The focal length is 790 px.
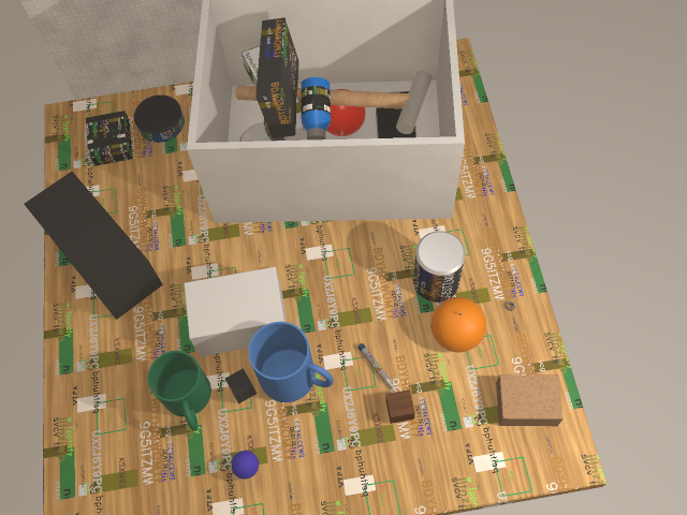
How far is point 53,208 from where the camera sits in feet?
4.110

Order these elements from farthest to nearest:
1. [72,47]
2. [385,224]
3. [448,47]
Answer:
1. [72,47]
2. [385,224]
3. [448,47]

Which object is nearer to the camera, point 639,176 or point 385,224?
point 385,224

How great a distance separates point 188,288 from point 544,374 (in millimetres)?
546

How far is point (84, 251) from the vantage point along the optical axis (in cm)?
121.6

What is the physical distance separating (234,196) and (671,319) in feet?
4.451

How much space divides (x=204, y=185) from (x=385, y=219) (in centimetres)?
30.8

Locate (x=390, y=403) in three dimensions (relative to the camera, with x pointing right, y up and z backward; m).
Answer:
(0.068, -0.214, -1.149)

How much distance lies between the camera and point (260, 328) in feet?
3.691

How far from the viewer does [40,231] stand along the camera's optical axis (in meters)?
2.285

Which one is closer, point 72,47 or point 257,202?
point 257,202

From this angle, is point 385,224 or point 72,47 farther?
point 72,47

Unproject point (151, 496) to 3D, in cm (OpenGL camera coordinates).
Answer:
(-27.7, -34.5, -113.9)

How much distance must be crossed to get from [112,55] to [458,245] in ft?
2.884

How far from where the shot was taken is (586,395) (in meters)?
2.006

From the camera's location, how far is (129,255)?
121.0cm

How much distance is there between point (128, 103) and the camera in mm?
1456

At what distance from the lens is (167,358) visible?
1.160m

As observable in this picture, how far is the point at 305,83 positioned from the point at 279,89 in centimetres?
8.1

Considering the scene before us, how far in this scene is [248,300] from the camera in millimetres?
1180

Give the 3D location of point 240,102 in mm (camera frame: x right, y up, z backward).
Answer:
(-188, 284, -1443)

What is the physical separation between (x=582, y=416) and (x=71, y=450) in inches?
29.92

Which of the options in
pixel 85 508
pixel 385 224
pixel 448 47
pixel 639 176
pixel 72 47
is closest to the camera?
pixel 85 508
